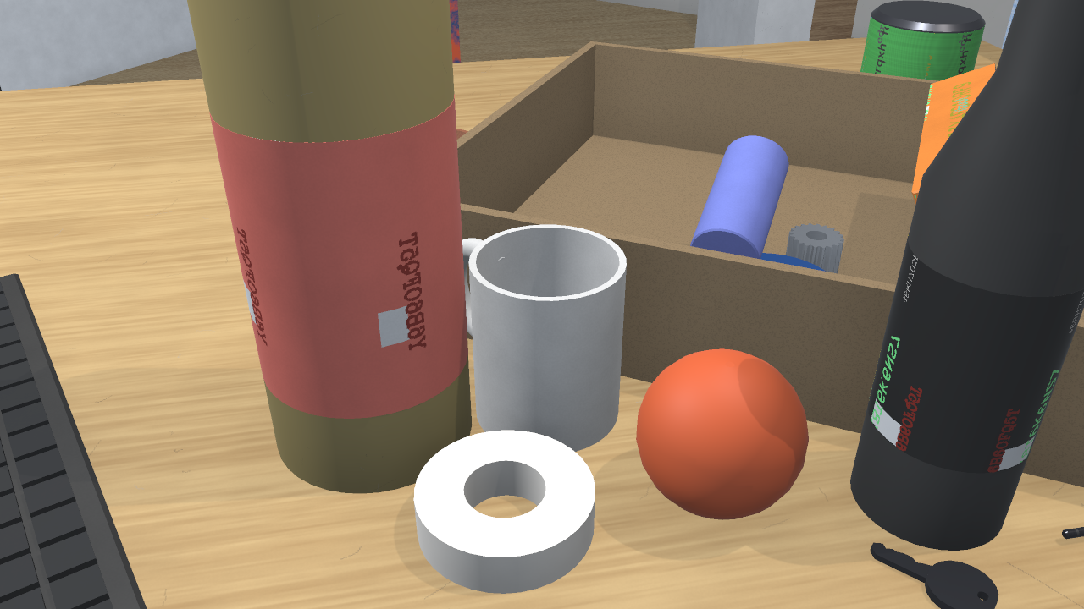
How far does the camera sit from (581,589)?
13.13 inches

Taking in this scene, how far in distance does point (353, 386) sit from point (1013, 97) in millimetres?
247

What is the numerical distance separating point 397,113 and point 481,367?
0.13 meters

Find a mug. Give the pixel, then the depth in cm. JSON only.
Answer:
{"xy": [546, 339], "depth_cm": 36.4}

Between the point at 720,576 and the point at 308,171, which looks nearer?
the point at 308,171

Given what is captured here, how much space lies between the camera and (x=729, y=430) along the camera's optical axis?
325 mm

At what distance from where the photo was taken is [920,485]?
338mm

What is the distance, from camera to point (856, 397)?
15.77 inches

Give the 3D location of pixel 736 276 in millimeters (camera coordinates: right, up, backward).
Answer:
(85, 12, -394)

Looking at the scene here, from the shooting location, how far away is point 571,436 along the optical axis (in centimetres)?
39.3

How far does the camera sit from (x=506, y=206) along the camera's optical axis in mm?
584

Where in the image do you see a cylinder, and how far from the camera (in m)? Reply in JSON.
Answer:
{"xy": [743, 198], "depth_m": 0.471}

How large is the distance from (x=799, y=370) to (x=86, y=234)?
44.8 centimetres

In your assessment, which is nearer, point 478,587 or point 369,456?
point 478,587

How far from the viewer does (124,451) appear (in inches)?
15.71

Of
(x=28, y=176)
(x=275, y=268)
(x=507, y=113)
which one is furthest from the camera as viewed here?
(x=28, y=176)

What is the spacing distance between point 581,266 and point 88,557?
0.23m

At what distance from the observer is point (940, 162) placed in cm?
30.0

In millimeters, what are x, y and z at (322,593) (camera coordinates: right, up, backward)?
(-81, -106, -332)
